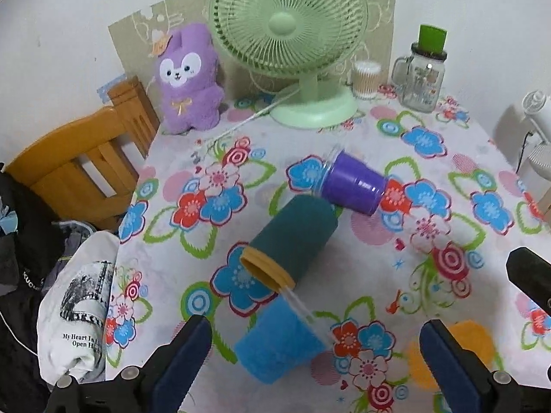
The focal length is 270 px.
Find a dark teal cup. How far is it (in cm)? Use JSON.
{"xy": [294, 240], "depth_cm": 27.8}
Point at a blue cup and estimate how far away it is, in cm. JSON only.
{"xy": [281, 344], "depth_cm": 21.5}
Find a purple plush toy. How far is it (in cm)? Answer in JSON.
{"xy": [188, 75], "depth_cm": 38.2}
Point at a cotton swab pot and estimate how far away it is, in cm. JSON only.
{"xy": [366, 80], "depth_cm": 47.0}
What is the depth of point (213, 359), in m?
0.264
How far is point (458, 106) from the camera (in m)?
0.501
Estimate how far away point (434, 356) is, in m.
0.092
